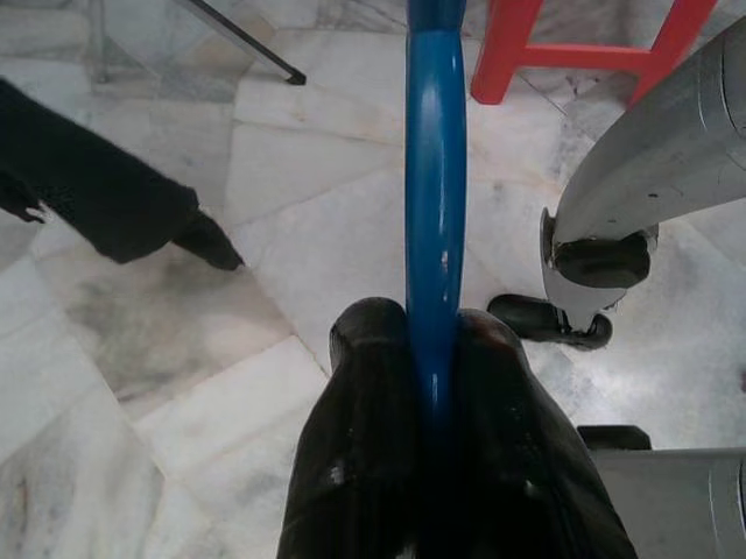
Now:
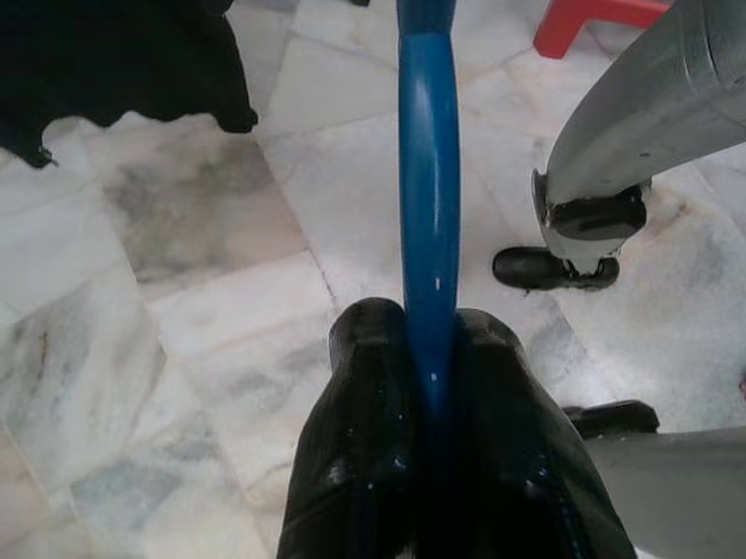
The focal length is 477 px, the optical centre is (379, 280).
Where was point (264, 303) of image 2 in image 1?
[257, 398]
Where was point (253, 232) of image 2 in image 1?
[233, 326]
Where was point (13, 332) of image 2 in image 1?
out of view
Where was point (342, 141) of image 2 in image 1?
[306, 218]
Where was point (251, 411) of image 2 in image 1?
[265, 517]
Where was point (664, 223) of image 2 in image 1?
hidden
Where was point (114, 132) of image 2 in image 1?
[68, 249]
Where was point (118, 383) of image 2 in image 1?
[114, 518]
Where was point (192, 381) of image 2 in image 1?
[197, 497]
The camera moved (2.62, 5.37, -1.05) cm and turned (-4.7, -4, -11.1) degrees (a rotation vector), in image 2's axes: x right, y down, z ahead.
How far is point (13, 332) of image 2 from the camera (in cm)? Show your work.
Same point in image 1: out of view, so can't triangulate
Depth ≈ 86.7 cm
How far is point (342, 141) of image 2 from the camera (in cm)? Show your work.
Same point in image 1: (306, 218)
Lens distortion: small
With the camera's turn undone = (306, 218) rotated by (4.7, 4, 11.1) degrees = (356, 169)
Shift in y = 169 − 141 = 28 px
Pixels from centre = 169 − 280 = -111 px
Depth = (focal length × move down − pixels from centre × move ahead) / shift = (477 × 5.37 − (-111) × (-1.05)) / 28 = (2561.49 − 116.55) / 28 = 2444.94 / 28 = 87.3 cm
